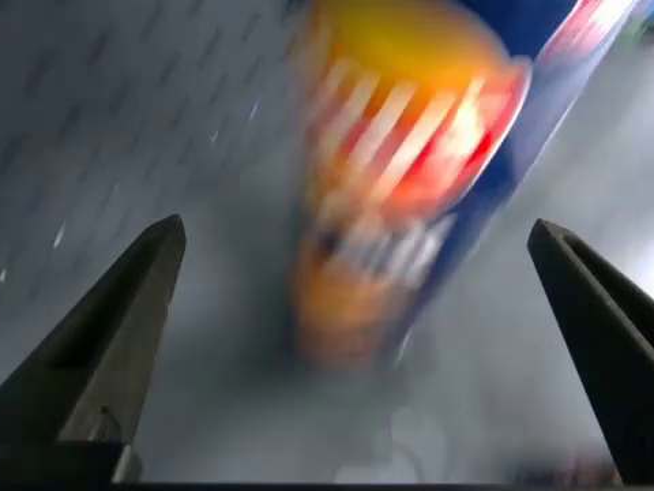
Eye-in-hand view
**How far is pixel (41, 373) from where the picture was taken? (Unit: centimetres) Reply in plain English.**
It's roughly 7.5 cm from the lens.

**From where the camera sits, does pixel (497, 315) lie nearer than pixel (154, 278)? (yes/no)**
No.

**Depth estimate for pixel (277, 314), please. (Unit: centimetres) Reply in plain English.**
Somewhere near 23.2 cm.

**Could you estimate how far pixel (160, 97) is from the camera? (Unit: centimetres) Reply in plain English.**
Somewhere near 22.8 cm.

